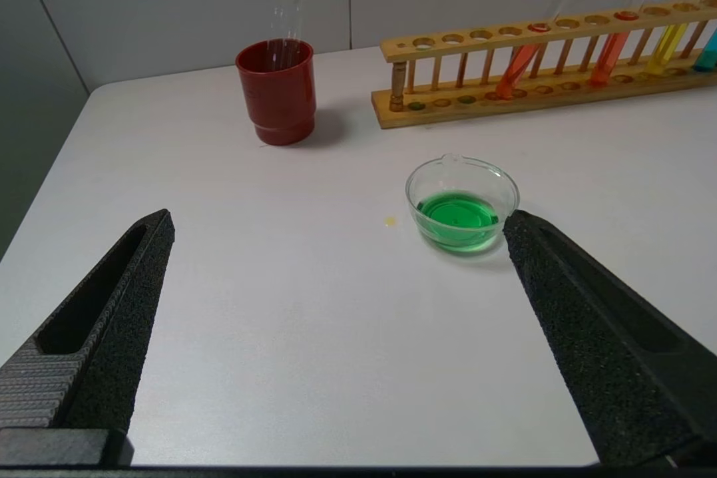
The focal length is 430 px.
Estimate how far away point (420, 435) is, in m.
0.26
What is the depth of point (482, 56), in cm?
57.2
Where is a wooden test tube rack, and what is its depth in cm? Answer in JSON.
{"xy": [461, 92], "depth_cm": 49.8}
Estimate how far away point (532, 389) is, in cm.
27.4
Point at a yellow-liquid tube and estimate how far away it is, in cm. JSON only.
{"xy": [668, 50], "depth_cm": 46.2}
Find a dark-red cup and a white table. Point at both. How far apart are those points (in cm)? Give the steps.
Dark-red cup: pixel (278, 90), depth ≈ 43.0 cm
White table: pixel (295, 319), depth ≈ 32.7 cm
Offset in the image plane ≈ 21.0 cm
Depth offset = 43.0 − 32.7 = 10.3 cm
Straight-line distance = √(offset in the image plane² + depth offset²) = √(21.0² + 10.3²) = 23.4 cm
